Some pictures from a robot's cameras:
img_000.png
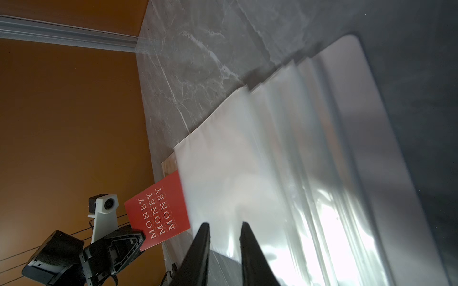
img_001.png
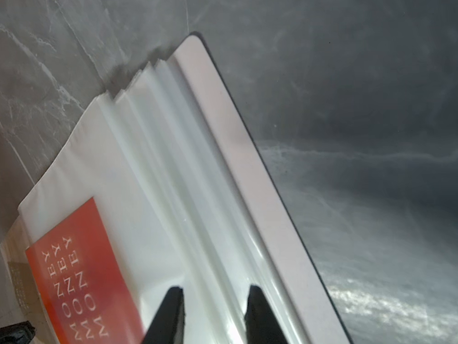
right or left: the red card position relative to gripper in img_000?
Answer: Left
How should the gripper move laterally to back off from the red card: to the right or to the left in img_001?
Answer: Right
